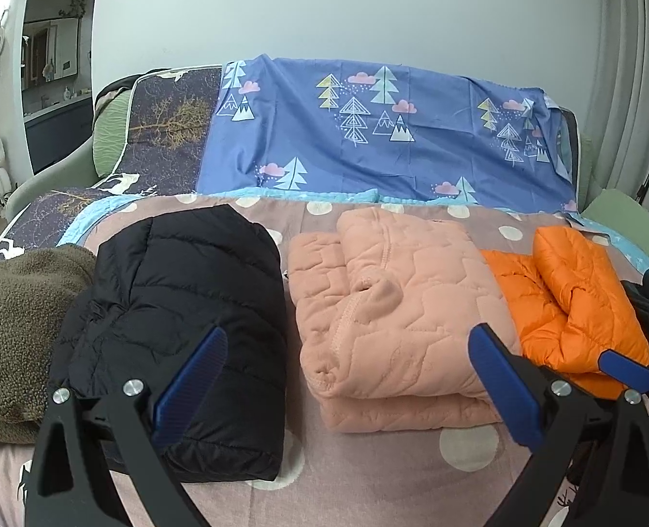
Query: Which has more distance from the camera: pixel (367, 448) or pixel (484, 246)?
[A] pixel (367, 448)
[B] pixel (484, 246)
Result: [B]
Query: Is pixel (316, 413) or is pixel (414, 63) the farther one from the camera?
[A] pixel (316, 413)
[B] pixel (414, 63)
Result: [B]
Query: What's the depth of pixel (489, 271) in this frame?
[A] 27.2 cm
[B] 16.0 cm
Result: [A]
